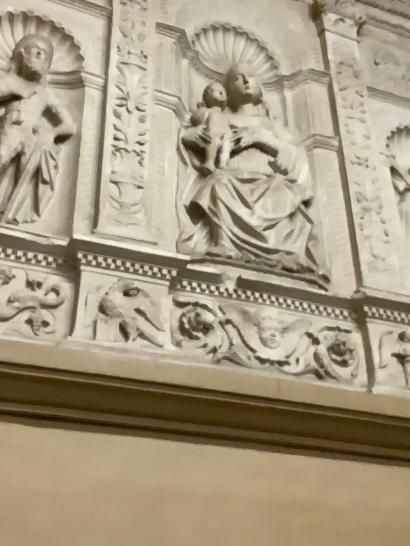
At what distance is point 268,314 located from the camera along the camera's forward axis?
2005 mm

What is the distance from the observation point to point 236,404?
5.65ft

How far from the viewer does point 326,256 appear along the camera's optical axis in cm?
222

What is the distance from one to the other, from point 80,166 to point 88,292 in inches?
16.7

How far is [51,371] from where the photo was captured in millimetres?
1586

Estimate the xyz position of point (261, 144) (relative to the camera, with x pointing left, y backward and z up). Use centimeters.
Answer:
(-17, -236, 39)

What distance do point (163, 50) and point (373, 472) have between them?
4.56 ft

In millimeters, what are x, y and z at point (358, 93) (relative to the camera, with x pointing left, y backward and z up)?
(-536, -2675, 623)

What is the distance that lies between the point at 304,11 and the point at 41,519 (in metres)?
2.07

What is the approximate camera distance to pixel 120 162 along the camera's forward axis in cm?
210

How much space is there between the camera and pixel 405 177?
2566mm

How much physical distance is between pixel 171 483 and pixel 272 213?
0.88 metres

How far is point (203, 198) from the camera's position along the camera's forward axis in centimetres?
217

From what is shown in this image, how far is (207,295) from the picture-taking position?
6.43 feet

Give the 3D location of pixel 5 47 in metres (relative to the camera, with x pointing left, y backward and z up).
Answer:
(0.57, -2.17, 0.64)

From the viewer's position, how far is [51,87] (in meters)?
2.18
